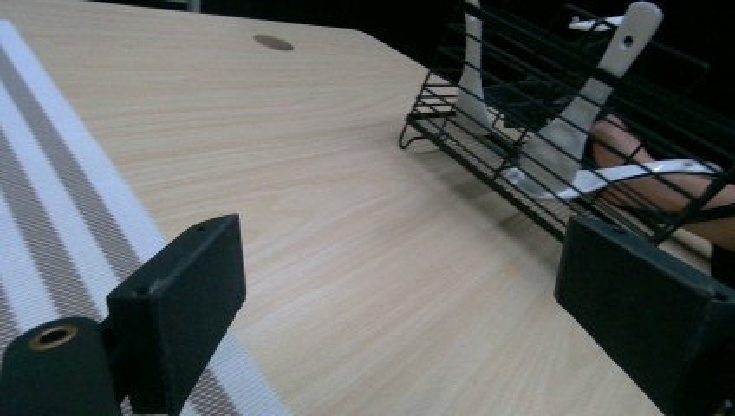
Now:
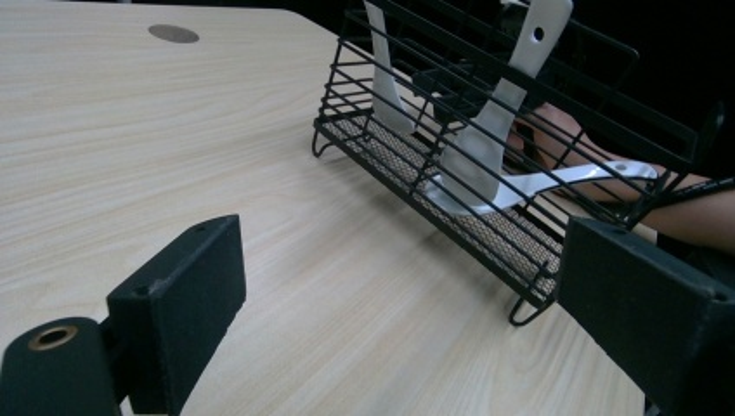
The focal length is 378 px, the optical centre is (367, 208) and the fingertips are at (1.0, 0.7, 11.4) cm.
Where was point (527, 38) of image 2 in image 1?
[617, 45]
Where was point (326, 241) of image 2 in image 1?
[420, 213]
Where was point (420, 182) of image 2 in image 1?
[503, 170]
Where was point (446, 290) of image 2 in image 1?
[522, 263]
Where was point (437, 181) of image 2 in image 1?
[519, 169]
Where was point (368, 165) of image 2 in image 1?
[455, 154]
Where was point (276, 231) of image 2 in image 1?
[380, 200]
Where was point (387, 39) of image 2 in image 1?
[483, 47]
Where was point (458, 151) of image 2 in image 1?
[544, 140]
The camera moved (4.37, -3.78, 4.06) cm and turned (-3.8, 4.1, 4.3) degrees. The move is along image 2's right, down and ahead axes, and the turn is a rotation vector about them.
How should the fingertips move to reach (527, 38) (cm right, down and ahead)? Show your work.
Match in image 1: (617, 45)
Lens distortion: small
Without the rotation = (617, 45) rotated by (3.8, -4.1, -4.3) degrees = (574, 5)
Disparity in x = 574 - 527 = 47 px
Pixels from centre = 574 - 367 = 207 px
Depth = (focal length * move right - pixels from centre * move ahead) / disparity = (378 * 4.37 - 207 * 4.06) / 47 = (1651.86 - 840.42) / 47 = 811.44 / 47 = 17.3 cm
Right of the camera = (x - centre x) * depth / focal length = (527 - 367) * 17.3 / 378 = 7.3 cm
Down from the camera = (y - centre y) * depth / focal length = (38 - 208) * 17.3 / 378 = -7.8 cm
Offset = (right, down, depth) - fingertips = (7.3, -7.8, 17.3) - (1.0, 0.7, 11.4) = (6.3, -8.5, 5.9) cm
If I closed now, would that point be between the fingertips? no
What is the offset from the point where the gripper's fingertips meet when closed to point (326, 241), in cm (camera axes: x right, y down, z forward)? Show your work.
Match in image 1: (420, 213)
Lens distortion: small
Without the rotation = (420, 213) rotated by (3.8, -4.1, -4.3) degrees = (392, 185)
Disparity in x = 392 - 326 = 66 px
Pixels from centre = 392 - 367 = 25 px
Depth = (focal length * move right - pixels from centre * move ahead) / disparity = (378 * 4.37 - 25 * 4.06) / 66 = (1651.86 - 101.5) / 66 = 1550.36 / 66 = 23.5 cm
Right of the camera = (x - centre x) * depth / focal length = (326 - 367) * 23.5 / 378 = -2.5 cm
Down from the camera = (y - centre y) * depth / focal length = (241 - 208) * 23.5 / 378 = 2.1 cm
Offset = (right, down, depth) - fingertips = (-2.5, 2.1, 23.5) - (1.0, 0.7, 11.4) = (-3.5, 1.4, 12.1) cm
If I closed now, would that point be between the fingertips? no
